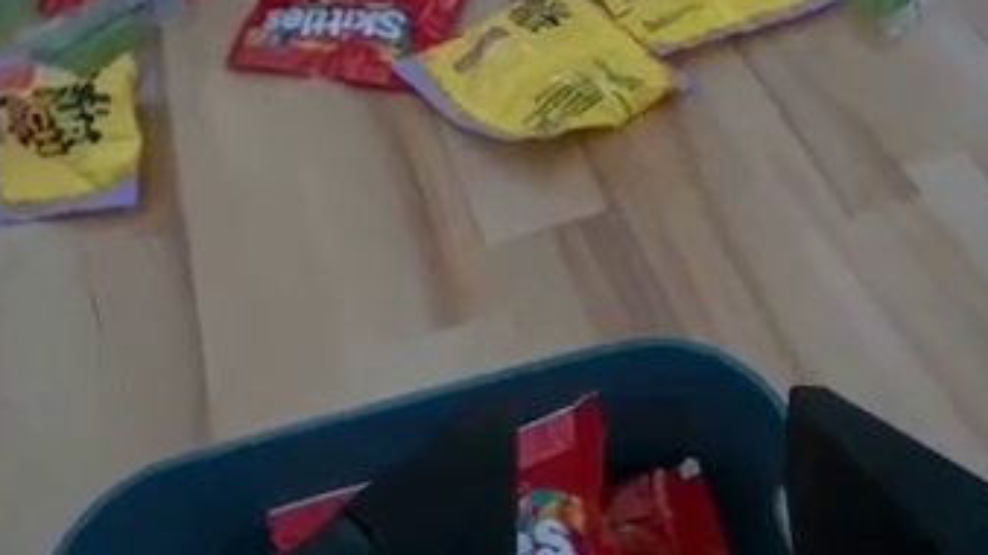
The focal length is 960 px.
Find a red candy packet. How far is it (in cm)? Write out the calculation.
Pixel: (346, 13)
Endpoints: (255, 7), (453, 31)
Span in the image = √((453 - 255)² + (31 - 7)²) = 199 px
Physical span ≈ 8.2 cm
Distance = focal length · physical span / span in the image = 960 · 8.2 / 199 = 39.6 cm
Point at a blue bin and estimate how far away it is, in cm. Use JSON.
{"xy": [159, 544], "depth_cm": 20.5}
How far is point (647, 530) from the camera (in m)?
0.215
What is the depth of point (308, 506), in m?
0.209
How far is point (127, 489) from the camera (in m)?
0.196
